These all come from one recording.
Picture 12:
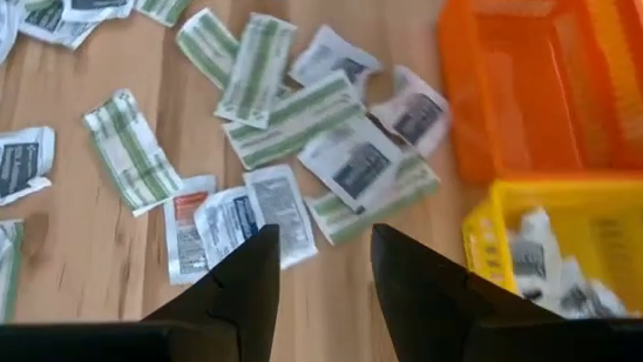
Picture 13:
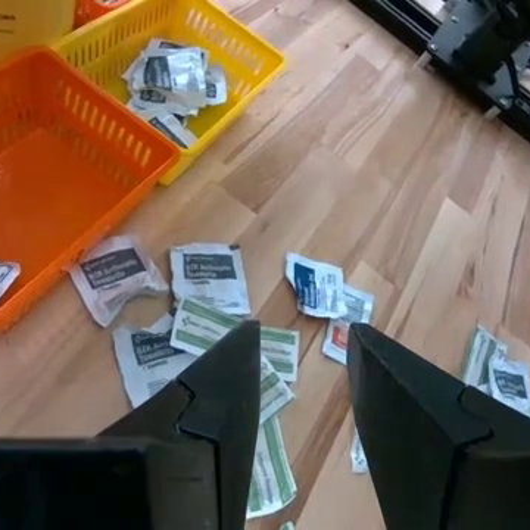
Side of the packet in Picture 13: left.
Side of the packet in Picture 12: left.
